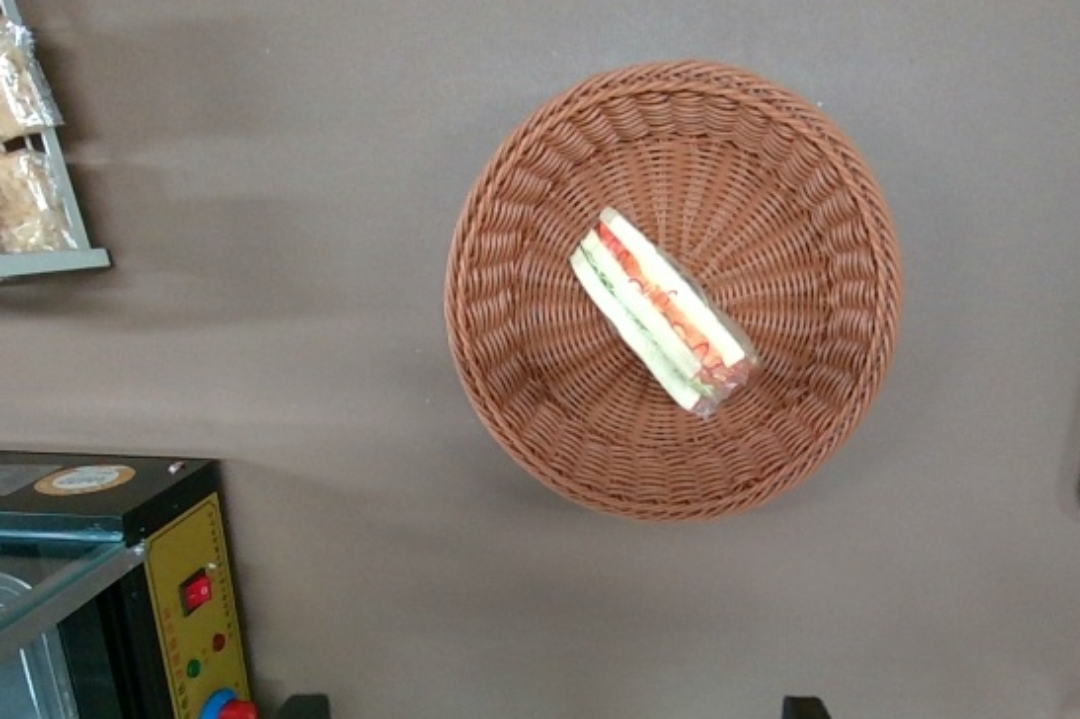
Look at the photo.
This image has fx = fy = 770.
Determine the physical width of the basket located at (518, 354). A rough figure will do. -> 291 millimetres
